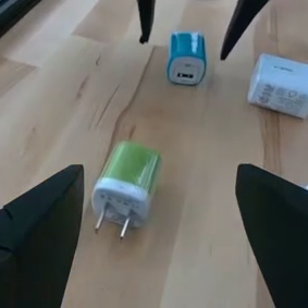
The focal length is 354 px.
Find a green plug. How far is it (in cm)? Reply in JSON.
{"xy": [128, 181], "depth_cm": 17.4}
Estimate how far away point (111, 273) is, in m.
0.170
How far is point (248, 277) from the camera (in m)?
0.174
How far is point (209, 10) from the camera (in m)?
0.367
